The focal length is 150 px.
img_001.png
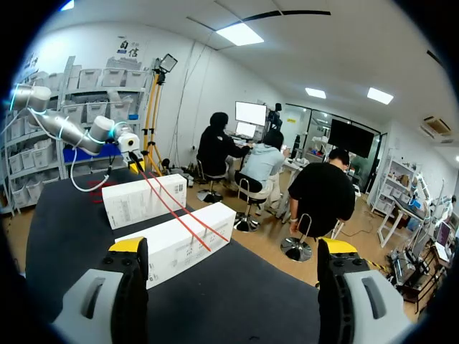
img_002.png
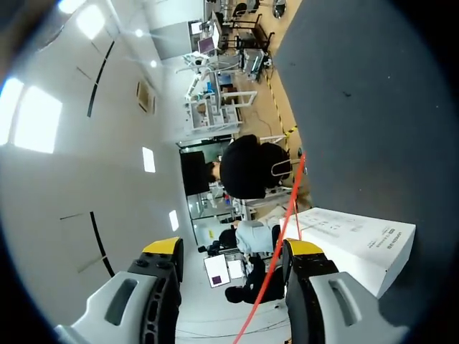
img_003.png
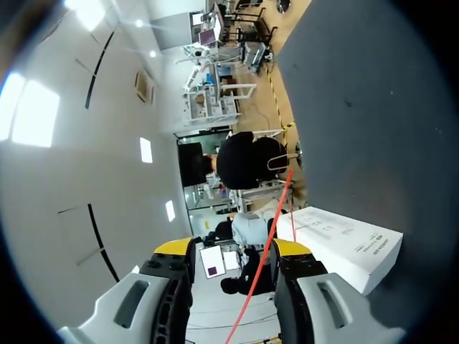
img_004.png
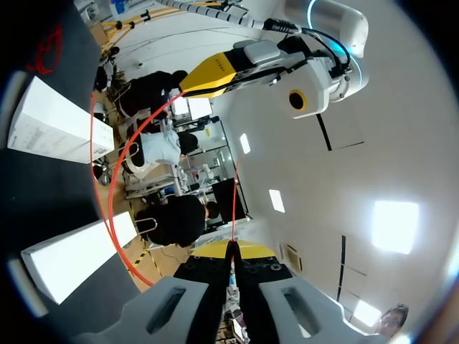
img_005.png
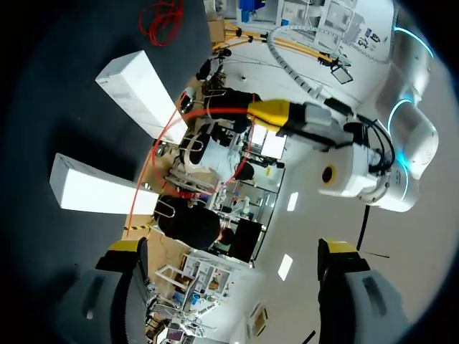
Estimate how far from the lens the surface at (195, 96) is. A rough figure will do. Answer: Approx. 6 feet.
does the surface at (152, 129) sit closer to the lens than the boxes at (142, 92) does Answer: No.
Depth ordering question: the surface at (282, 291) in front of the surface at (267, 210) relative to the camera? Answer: Yes.
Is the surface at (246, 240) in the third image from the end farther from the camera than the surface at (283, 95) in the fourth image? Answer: Yes.
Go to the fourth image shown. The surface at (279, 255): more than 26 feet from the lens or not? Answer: No.
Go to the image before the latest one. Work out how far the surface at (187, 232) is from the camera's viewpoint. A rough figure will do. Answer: Approx. 4 feet.
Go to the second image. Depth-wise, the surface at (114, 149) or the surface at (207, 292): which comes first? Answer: The surface at (114, 149).
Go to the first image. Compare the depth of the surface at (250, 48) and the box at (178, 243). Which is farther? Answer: The surface at (250, 48).
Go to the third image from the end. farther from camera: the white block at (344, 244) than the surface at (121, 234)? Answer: No.
